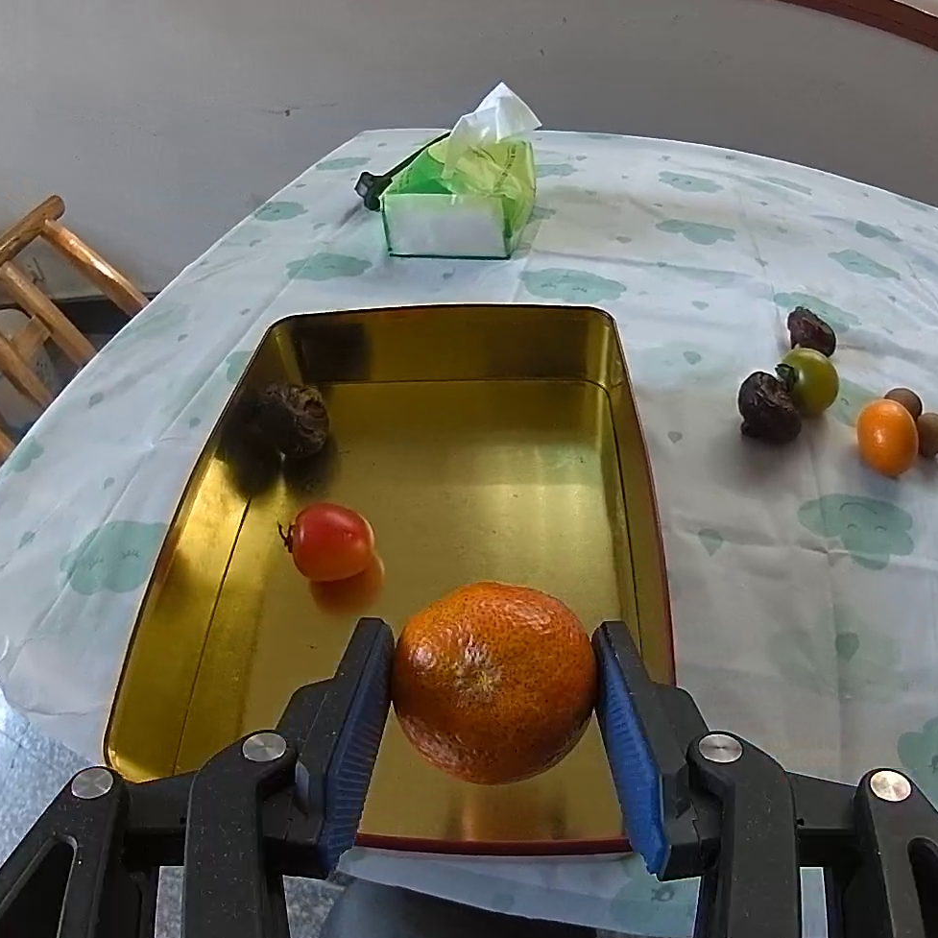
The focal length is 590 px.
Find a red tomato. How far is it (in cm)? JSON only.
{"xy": [329, 540], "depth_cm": 22.4}
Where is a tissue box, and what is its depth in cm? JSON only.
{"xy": [473, 209], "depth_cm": 38.6}
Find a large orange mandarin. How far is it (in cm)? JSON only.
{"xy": [494, 678], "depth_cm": 9.9}
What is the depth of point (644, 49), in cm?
77.4
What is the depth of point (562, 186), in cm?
50.6
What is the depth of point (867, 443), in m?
0.259
